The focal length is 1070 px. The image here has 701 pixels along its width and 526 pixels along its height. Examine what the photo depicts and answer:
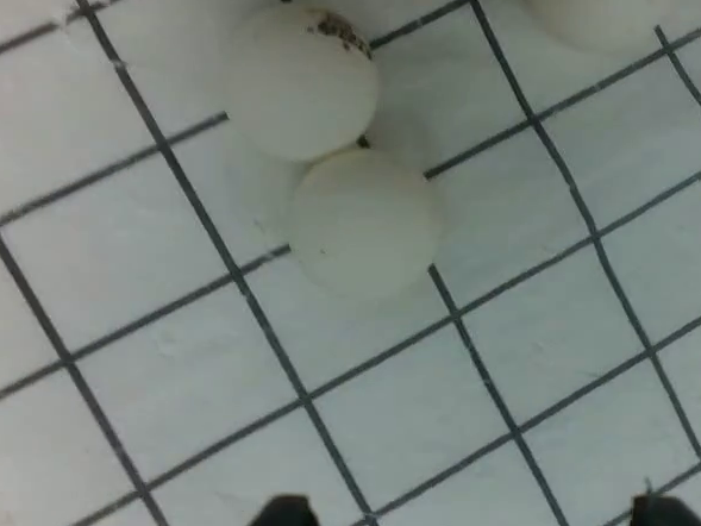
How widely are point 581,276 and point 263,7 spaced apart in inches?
4.49

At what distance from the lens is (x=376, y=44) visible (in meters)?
0.296

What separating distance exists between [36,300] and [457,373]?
111mm

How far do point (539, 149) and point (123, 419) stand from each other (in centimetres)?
13.4

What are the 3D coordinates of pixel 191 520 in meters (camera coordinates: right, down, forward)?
(-0.041, 0.067, 0.283)

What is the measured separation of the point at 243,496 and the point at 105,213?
0.082m

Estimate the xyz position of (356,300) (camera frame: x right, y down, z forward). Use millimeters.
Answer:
(1, 9, 267)

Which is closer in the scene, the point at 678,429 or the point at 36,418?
the point at 36,418

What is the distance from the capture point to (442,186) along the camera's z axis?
0.973 feet

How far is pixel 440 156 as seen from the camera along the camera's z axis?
0.975ft

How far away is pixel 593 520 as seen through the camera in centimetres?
29.9

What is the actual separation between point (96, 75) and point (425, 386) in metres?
0.118

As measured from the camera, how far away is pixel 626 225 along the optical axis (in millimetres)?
304

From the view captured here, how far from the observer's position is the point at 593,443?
0.985ft

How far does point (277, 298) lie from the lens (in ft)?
0.950

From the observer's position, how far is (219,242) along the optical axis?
28.8 centimetres

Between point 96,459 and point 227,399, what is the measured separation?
36mm

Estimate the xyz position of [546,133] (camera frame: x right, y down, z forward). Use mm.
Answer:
(55, -37, 302)

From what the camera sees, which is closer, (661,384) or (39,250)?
(39,250)

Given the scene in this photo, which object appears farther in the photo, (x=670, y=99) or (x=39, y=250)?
(x=670, y=99)

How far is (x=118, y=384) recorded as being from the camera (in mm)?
283
